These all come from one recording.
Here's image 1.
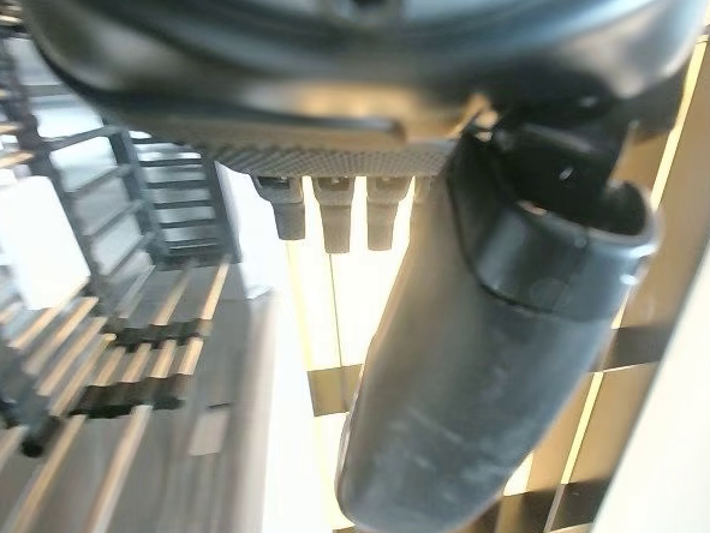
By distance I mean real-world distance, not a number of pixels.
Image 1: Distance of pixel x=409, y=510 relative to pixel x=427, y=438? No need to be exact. 1 inch
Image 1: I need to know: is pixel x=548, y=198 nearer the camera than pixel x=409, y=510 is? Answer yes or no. yes
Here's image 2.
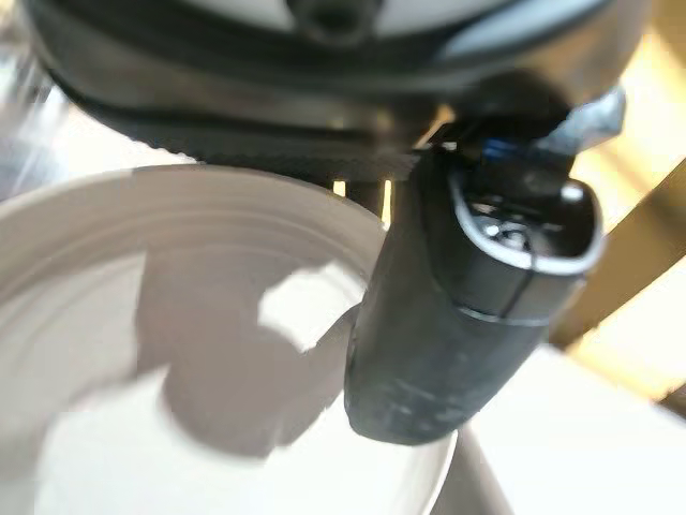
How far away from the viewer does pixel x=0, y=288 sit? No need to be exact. 4 inches
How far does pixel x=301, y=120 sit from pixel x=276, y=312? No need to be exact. 4 inches
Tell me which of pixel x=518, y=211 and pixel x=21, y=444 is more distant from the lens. pixel x=21, y=444
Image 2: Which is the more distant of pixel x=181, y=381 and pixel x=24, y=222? pixel x=181, y=381
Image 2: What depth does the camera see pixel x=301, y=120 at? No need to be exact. 2 inches
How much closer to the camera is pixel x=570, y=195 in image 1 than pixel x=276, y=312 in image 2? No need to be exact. 3 inches
